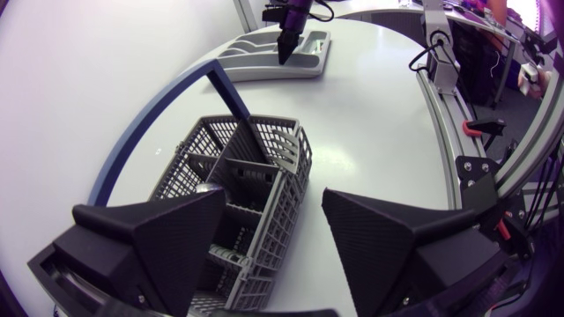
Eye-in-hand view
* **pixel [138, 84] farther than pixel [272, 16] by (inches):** 9.0
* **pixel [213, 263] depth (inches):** 8.3
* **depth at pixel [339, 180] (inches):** 11.1
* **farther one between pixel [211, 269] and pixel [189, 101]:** pixel [189, 101]
